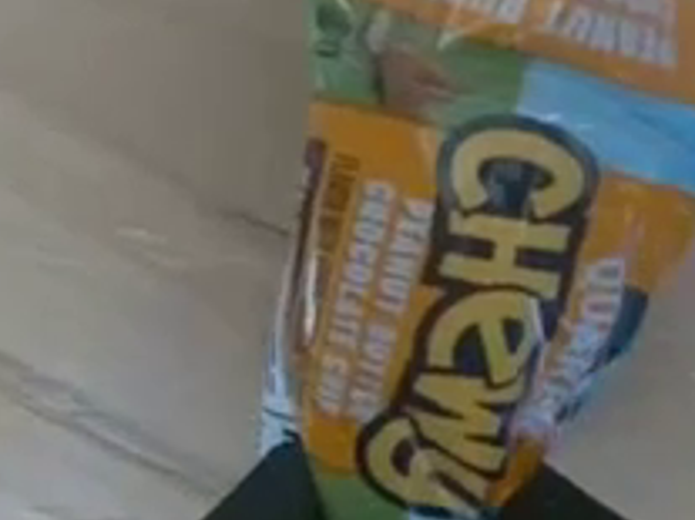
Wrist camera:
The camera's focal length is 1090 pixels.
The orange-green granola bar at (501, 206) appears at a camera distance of 8.1 centimetres.
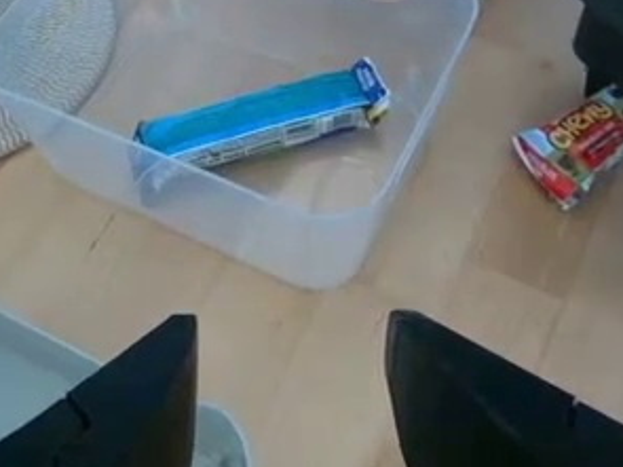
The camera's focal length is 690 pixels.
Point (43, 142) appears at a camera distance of 31.6 centimetres.
